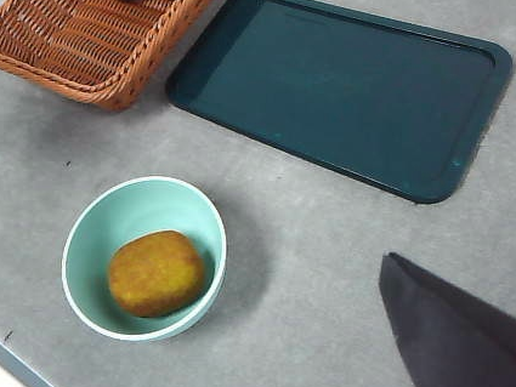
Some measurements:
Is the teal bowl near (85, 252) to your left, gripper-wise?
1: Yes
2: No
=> 1: Yes
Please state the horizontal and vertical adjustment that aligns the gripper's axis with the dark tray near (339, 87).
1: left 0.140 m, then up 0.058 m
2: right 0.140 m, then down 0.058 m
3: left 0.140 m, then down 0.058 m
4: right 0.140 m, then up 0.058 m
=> 2: right 0.140 m, then down 0.058 m
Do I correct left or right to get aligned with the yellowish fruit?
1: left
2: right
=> 1: left
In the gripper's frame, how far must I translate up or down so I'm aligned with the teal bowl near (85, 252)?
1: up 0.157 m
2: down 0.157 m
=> 2: down 0.157 m
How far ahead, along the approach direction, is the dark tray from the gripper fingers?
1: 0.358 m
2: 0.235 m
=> 1: 0.358 m
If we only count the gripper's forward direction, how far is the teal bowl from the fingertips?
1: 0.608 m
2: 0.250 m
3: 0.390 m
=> 2: 0.250 m
